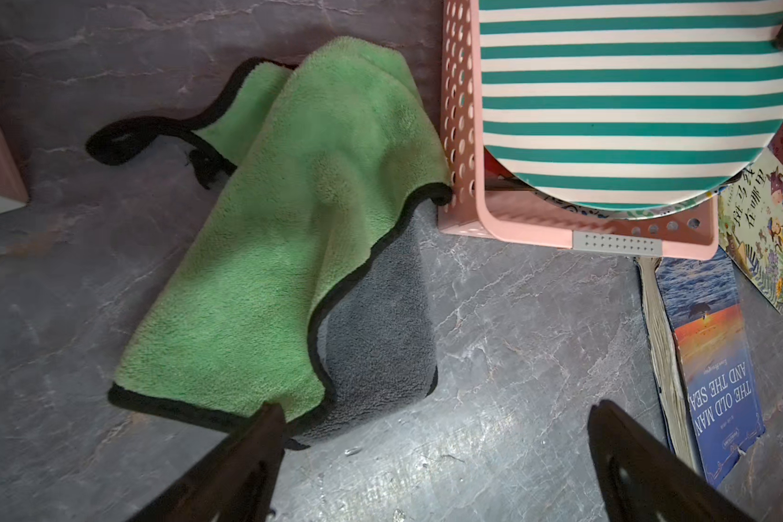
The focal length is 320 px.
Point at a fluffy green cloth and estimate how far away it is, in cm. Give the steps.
Pixel: (326, 133)
Endpoints: (256, 60), (296, 418)
Apparent size = sqrt((296 - 256)^2 + (418 - 60)^2) = 360 px
Actual size: about 20.2 cm
Depth = focal length * actual size / apparent size = 320 * 20.2 / 360 = 18.0 cm
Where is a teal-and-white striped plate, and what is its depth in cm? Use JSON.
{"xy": [639, 81], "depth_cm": 23.6}
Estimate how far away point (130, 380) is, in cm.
15.5
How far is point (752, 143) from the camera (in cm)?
21.7
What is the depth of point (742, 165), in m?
0.21
